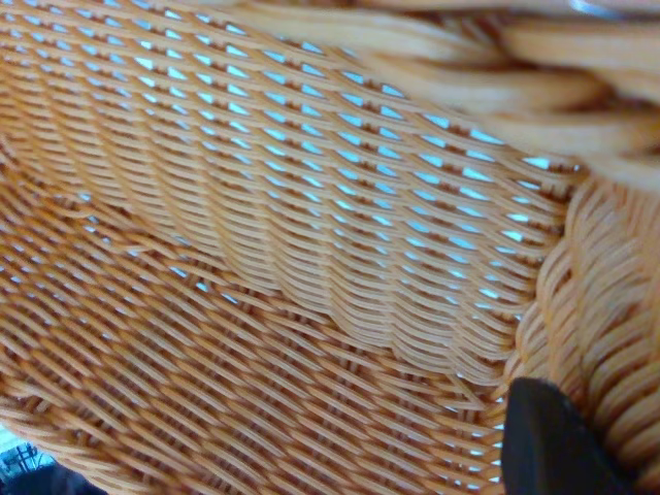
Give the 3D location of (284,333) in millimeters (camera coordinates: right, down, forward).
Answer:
(-16, 32, 251)

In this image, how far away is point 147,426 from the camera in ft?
0.73

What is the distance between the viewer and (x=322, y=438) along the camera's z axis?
224 millimetres

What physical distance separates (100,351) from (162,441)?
0.156ft

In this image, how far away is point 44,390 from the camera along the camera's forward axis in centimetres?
22.6

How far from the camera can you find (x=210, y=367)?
24.1 cm

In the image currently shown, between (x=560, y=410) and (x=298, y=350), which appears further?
(x=298, y=350)

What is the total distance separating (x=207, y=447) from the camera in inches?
8.62

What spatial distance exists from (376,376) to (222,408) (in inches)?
2.31

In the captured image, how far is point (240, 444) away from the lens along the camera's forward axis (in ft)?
0.72

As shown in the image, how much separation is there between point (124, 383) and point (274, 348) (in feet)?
0.19

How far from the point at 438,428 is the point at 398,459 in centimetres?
1.8

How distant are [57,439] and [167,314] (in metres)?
0.06

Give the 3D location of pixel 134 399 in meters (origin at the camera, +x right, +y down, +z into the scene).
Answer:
(-0.069, 0.053, 0.228)

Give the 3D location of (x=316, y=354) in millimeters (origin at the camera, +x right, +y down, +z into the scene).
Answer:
(-3, 40, 246)

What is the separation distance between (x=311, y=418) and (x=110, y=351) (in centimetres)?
8.2

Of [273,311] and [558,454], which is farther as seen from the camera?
[273,311]

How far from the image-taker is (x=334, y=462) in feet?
0.72

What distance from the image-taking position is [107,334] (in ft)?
0.81

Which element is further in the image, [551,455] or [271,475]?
[271,475]

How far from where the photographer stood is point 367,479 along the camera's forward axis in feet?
0.71
